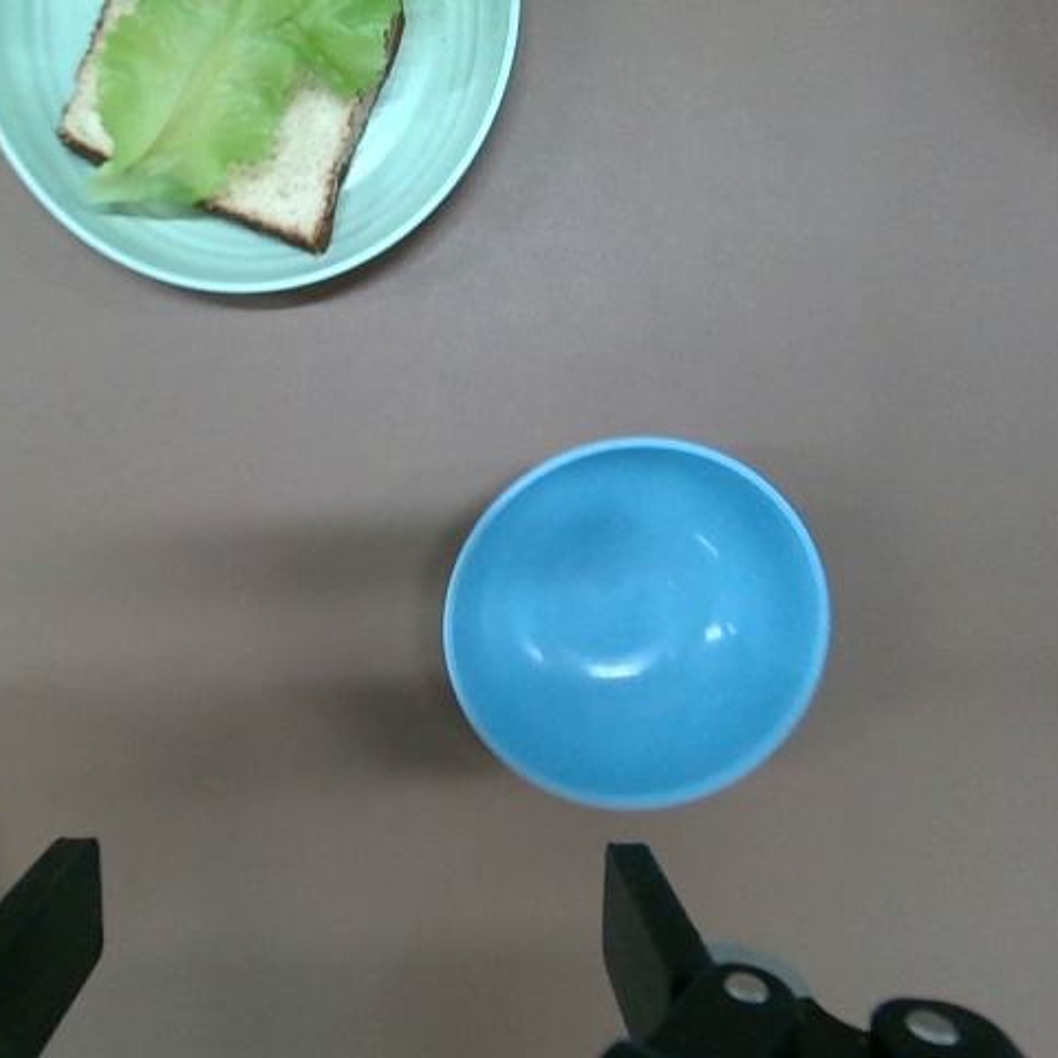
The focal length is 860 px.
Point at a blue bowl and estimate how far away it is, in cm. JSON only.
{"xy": [635, 618], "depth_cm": 34.0}
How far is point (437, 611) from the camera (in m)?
0.357
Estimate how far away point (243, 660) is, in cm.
36.4
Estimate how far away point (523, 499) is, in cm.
30.3
